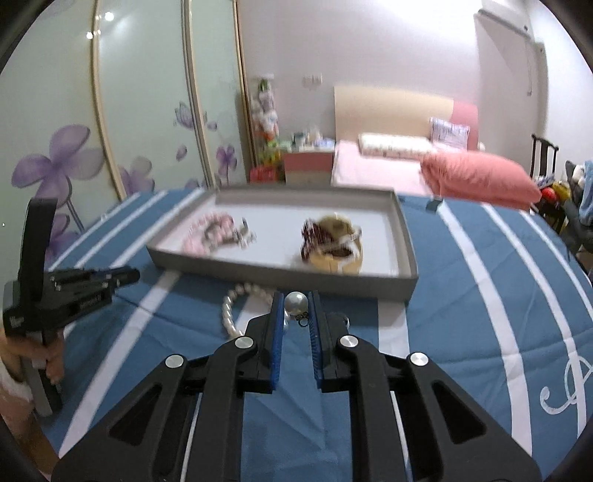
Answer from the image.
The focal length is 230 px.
Is the point at (x=131, y=140) nearer the camera than the point at (x=389, y=315) is? Answer yes or no.
=> No
Let me know the depth of the point at (x=372, y=133). [cm]
=> Approximately 185.6 cm
How much distance separates the camera from the point at (x=350, y=294)? [cm]
=> Approximately 21.1 cm
Depth of the point at (x=460, y=85) from the viewer? [cm]
=> Approximately 137.1 cm
Estimate the camera's range to the point at (x=382, y=154). [cm]
=> Approximately 156.3 cm
What is the distance between the camera and the point at (x=277, y=218)? [cm]
=> Approximately 35.5 cm
